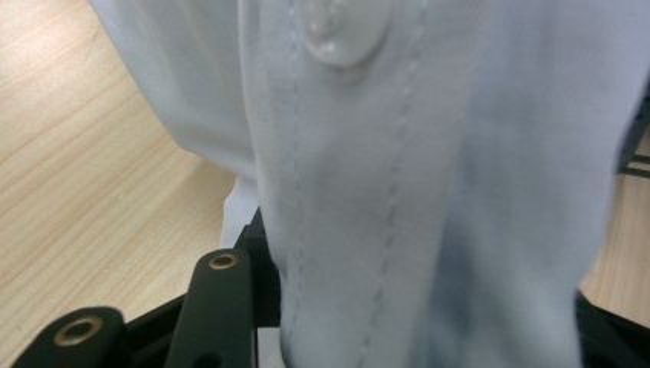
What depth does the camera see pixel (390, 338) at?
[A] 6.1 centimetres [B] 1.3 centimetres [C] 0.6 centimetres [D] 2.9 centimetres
A

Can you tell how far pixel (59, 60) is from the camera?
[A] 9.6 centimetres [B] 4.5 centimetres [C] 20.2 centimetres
C

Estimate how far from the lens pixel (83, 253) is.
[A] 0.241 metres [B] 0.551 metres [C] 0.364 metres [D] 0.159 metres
D

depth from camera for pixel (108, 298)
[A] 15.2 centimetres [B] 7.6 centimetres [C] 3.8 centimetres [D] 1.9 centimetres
A

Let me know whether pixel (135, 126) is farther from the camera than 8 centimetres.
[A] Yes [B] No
A

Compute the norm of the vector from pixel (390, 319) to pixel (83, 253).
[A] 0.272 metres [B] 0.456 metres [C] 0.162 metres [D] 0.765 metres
C

